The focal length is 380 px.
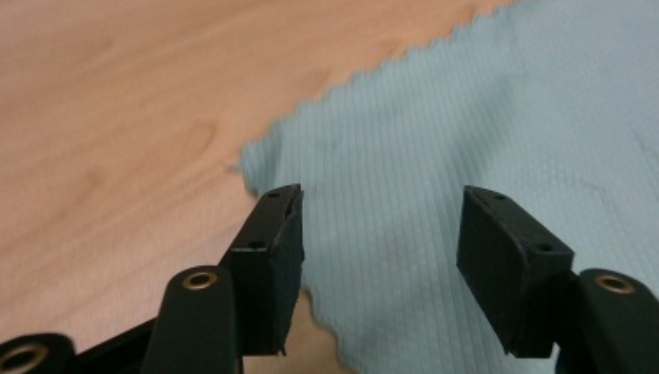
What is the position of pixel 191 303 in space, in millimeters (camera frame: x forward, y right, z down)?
(62, -22, 19)

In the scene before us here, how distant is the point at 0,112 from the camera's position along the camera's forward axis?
0.143 meters

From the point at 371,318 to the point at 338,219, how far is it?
0.109 ft

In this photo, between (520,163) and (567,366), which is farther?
(520,163)

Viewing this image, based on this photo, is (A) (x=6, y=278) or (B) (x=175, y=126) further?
(B) (x=175, y=126)

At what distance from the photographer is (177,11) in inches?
6.83

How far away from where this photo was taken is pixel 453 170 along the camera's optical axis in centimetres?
13.5

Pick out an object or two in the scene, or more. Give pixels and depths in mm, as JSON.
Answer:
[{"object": "cloth", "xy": [499, 116], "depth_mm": 148}]

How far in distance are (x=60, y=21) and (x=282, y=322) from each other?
0.172 m

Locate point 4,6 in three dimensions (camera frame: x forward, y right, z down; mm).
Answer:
(171, -142, -79)

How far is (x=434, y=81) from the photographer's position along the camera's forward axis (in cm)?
15.6

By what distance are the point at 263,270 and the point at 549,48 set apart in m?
0.167

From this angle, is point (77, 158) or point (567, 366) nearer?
point (567, 366)

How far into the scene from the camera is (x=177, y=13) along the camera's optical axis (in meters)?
0.173

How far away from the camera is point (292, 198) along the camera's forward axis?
3.66 inches

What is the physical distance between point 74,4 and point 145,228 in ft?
0.399

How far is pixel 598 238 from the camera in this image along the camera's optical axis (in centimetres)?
12.3

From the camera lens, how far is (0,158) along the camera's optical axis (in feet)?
0.438
